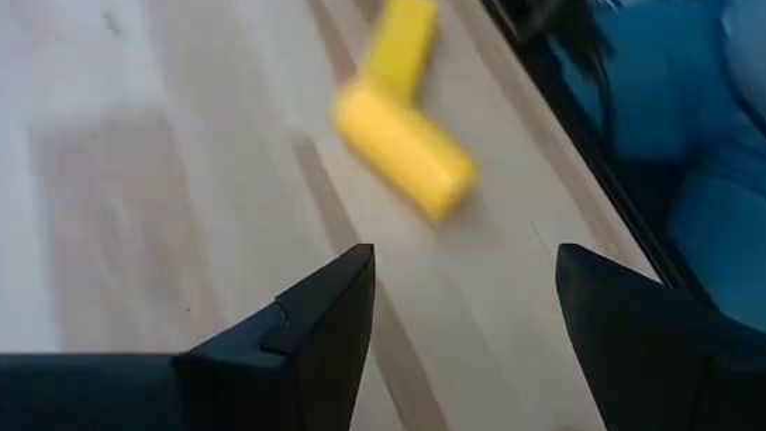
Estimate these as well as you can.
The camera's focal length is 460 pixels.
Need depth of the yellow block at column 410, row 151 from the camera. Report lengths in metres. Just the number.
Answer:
0.179
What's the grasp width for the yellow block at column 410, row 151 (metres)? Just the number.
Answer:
0.029
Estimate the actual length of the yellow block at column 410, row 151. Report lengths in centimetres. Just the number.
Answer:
6.4
